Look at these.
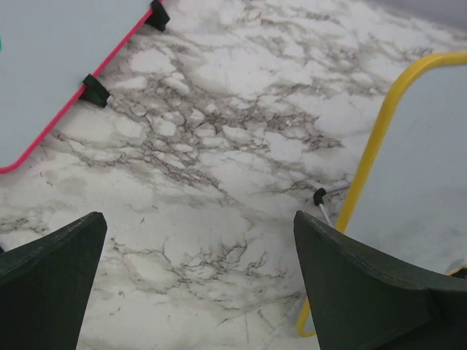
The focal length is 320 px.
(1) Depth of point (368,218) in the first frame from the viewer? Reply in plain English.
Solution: About 0.232 m.
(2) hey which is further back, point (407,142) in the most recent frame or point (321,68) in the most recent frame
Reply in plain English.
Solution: Point (321,68) in the most recent frame is further away.
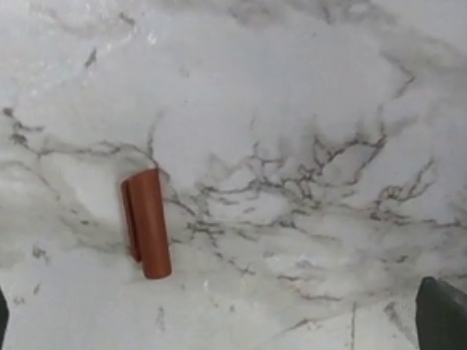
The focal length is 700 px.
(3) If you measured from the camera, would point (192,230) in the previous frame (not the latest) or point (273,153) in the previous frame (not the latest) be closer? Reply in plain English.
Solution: Point (192,230) in the previous frame (not the latest) is nearer.
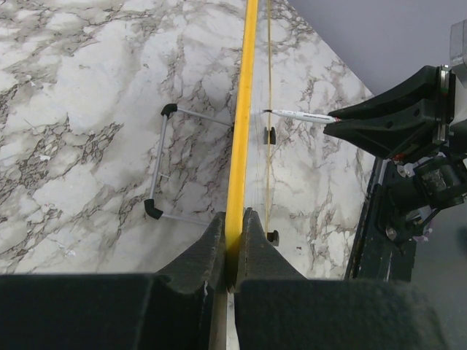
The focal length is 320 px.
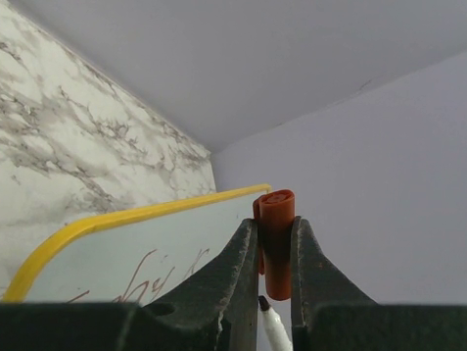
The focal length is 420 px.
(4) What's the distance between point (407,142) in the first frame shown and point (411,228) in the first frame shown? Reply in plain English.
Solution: I'd say 0.109 m.
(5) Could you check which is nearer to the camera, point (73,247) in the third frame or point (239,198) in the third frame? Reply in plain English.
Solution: Looks like point (239,198) in the third frame.
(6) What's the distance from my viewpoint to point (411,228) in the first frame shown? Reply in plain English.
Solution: The camera is 0.275 m from point (411,228) in the first frame shown.
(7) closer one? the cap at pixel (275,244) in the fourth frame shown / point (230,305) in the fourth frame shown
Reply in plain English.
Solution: Point (230,305) in the fourth frame shown is in front.
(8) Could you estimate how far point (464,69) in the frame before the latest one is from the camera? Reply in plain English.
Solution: It's 0.230 m away.
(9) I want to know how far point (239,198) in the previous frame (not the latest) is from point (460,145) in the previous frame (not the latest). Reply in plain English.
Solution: Best guess: 0.293 m.
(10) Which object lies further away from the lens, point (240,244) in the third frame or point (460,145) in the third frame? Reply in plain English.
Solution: It would be point (460,145) in the third frame.
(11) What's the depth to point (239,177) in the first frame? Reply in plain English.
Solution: About 0.389 m.
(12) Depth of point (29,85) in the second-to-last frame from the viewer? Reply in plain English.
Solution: It's 0.341 m away.
